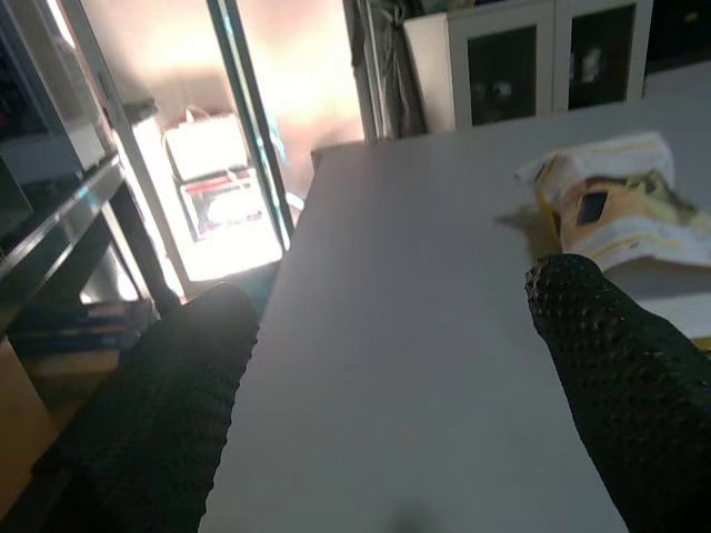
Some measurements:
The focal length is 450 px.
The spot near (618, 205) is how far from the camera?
27.0cm
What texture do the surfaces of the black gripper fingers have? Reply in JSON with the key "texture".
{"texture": "bumpy"}
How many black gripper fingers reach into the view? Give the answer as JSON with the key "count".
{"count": 2}
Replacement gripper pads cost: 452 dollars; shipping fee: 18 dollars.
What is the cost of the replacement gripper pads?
452 dollars
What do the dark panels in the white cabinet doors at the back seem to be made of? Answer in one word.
Glass
